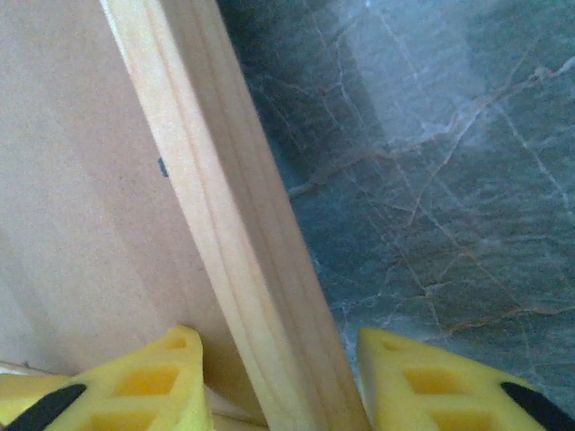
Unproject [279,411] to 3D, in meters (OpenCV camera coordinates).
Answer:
(-0.002, 0.039, 0.068)

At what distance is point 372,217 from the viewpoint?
9.4 cm

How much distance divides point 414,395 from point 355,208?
48 mm

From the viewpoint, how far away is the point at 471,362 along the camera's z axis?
0.231 ft

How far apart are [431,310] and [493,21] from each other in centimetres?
6.9

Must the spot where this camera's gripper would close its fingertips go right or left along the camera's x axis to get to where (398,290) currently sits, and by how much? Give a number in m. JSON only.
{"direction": "right", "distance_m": 0.029}

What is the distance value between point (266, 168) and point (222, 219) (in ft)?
0.04

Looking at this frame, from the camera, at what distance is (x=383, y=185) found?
0.09 m

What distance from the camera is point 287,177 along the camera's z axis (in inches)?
4.08

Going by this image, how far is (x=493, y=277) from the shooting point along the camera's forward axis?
8.3 centimetres

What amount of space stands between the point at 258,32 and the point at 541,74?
0.07 meters

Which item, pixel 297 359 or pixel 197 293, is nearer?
pixel 297 359

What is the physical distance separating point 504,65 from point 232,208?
59 mm

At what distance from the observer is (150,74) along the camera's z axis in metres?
0.06

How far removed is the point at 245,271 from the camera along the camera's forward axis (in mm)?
61

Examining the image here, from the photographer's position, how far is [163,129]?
62 mm

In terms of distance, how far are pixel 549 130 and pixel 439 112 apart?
0.068 ft

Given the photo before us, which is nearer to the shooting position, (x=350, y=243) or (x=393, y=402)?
(x=393, y=402)

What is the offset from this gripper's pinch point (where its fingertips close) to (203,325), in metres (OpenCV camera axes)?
(-0.026, -0.002, 0.008)

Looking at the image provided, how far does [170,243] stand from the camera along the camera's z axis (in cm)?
10.1

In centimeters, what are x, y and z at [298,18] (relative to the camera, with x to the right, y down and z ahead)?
(0.2, -4.7, 8.5)

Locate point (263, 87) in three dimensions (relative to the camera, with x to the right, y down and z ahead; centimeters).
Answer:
(-0.8, -3.5, 9.7)

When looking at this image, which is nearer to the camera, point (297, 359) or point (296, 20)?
point (297, 359)

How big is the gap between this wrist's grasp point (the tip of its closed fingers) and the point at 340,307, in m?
0.02
